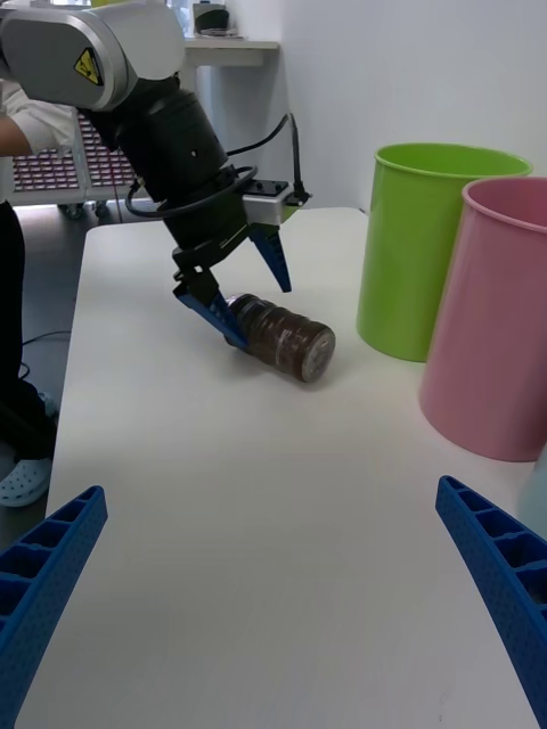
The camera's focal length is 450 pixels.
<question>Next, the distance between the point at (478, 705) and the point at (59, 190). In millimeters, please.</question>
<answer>approx. 3257 millimeters</answer>
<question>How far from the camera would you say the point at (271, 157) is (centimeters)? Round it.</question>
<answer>approx. 153 centimeters</answer>
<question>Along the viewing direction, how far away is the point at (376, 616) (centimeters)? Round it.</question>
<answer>approx. 29 centimeters</answer>
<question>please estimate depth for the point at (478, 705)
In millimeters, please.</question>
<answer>approx. 253 millimeters</answer>
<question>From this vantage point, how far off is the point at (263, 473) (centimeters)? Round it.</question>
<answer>approx. 39 centimeters</answer>
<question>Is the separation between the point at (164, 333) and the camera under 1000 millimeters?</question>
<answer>yep</answer>
